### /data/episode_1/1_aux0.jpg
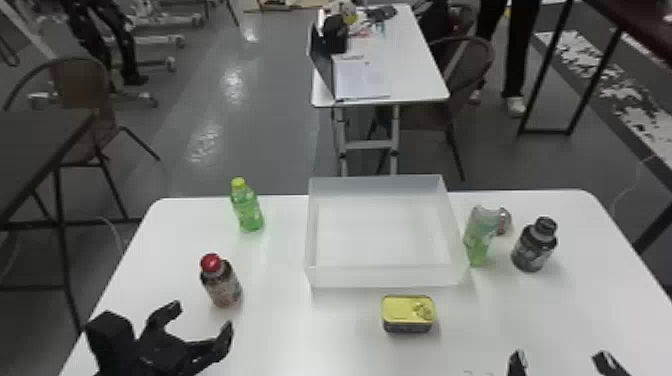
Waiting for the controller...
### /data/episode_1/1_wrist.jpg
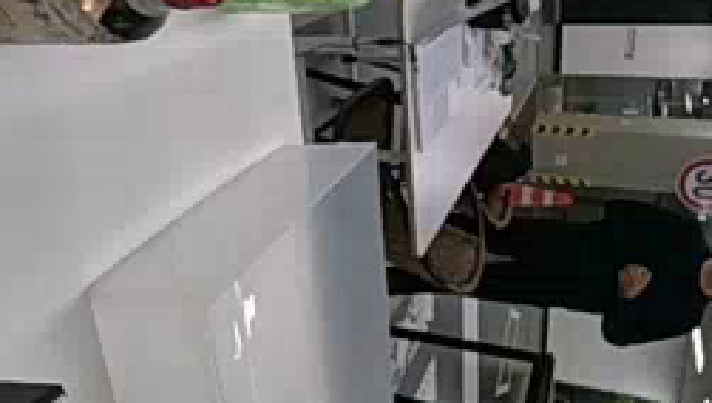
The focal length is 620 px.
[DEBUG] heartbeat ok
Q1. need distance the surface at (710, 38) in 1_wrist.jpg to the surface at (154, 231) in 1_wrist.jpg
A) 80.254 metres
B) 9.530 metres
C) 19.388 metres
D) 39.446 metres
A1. B

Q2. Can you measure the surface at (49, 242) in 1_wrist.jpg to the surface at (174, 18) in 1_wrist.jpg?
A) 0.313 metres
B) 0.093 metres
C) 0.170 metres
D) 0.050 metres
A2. C

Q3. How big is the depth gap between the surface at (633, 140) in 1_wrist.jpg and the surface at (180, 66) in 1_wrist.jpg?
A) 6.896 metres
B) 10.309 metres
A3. A

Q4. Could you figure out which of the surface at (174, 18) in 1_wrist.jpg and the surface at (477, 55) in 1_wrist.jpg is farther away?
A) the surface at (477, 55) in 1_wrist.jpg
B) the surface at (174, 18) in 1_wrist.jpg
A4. A

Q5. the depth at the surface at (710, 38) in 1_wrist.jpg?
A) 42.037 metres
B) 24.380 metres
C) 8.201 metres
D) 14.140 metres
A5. C

